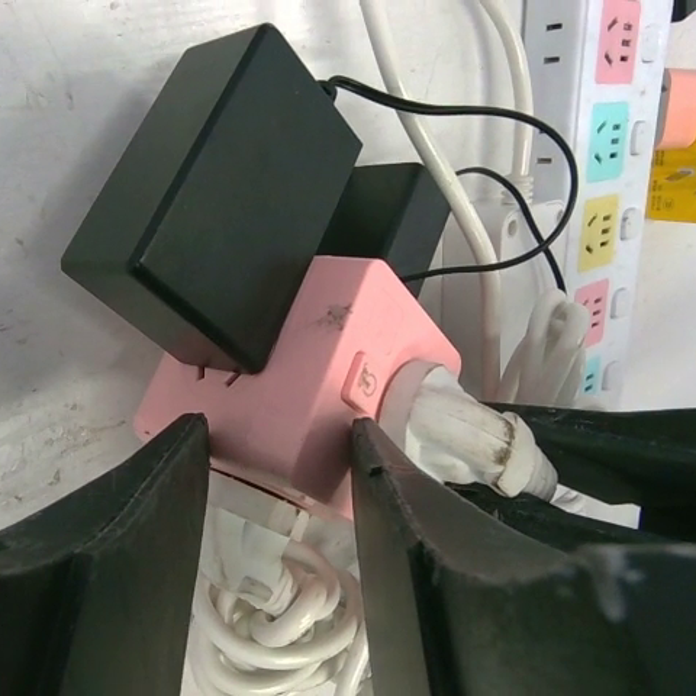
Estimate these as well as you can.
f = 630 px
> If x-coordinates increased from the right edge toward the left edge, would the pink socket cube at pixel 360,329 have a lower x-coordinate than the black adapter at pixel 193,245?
Yes.
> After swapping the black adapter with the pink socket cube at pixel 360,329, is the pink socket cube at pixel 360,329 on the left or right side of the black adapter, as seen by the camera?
Left.
